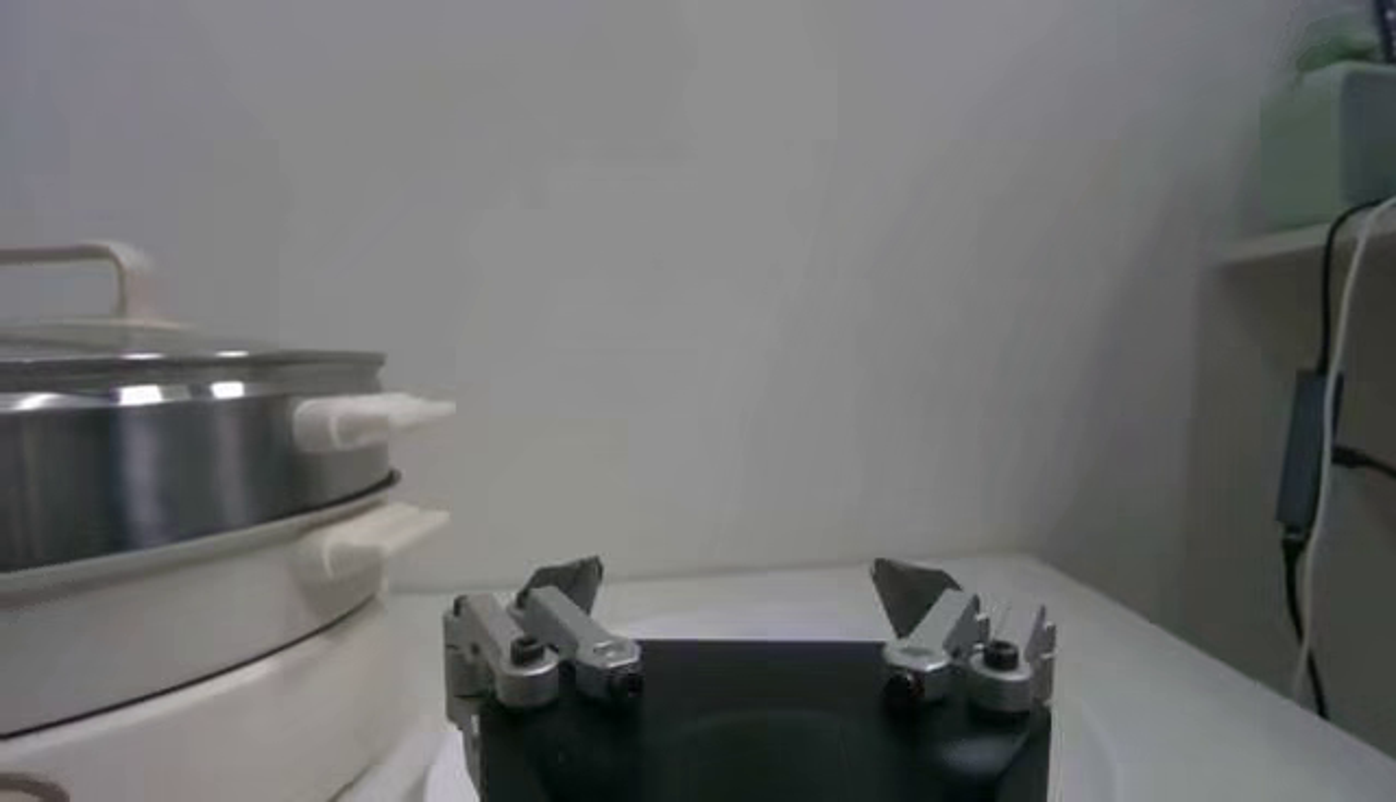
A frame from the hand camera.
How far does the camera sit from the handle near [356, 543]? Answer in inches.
13.1 in.

